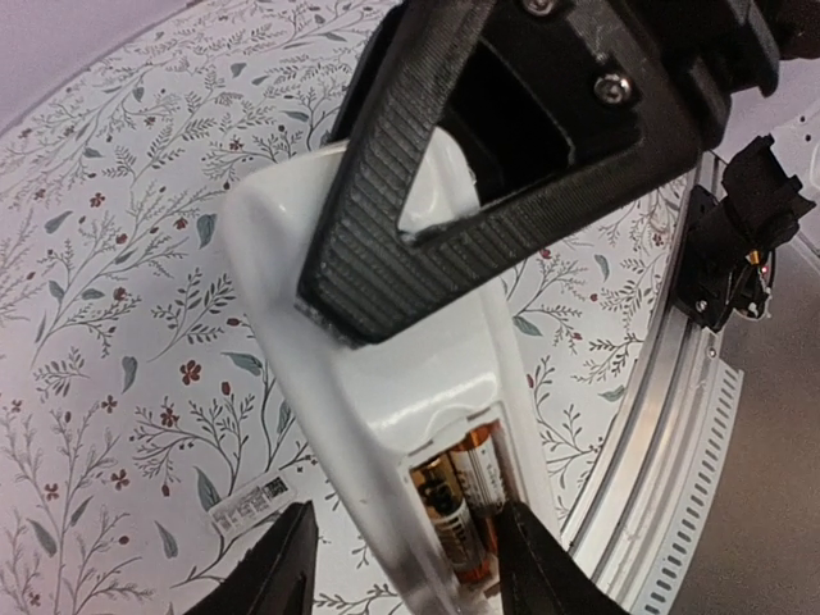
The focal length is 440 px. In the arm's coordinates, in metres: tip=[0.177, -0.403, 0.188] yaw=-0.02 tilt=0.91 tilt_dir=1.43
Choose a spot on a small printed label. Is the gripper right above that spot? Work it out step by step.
Small printed label: pixel (265, 493)
Going straight down, the gripper lands at: (408, 527)
Error right in the picture ~ -0.062 m
Error up in the picture ~ 0.008 m
Picture right, in the arm's axes = (cos(yaw), sin(yaw)) = (cos(-0.02), sin(-0.02)) = (1.000, -0.020)
Picture up, in the arm's axes = (-sin(yaw), cos(yaw)) = (0.020, 1.000)
Move = error right * picture right + error up * picture up = -0.062 * (1.000, -0.020) + 0.008 * (0.020, 1.000) = (-0.062, 0.009) m
Target = tip + move = (0.177, -0.403) + (-0.062, 0.009) = (0.115, -0.394) m
Length of the move = sqrt((-0.062)**2 + 0.009**2) = 0.063 m
Lined up (within 0.02 m)? 0.063 >= 0.02, so no
